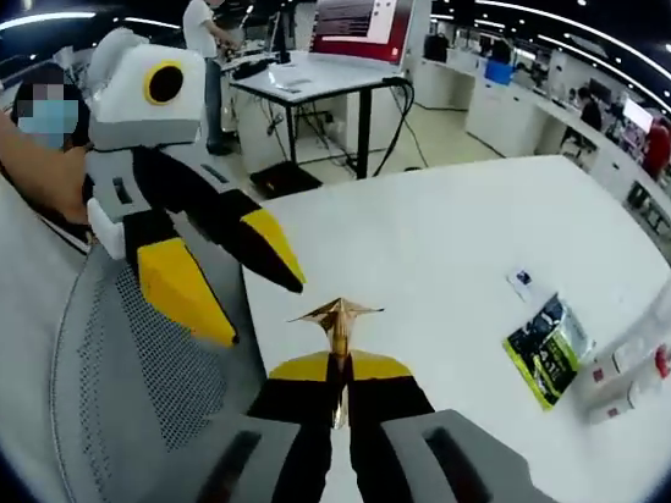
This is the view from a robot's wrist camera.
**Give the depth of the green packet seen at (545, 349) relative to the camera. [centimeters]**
23.3 cm

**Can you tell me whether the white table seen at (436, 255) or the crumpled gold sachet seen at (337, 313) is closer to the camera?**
The crumpled gold sachet

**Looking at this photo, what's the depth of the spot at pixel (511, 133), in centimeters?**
202.2 cm

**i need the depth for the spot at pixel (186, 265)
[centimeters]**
8.9 cm

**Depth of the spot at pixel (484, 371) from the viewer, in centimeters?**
23.2 cm

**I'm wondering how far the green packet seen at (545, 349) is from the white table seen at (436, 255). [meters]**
0.211 m

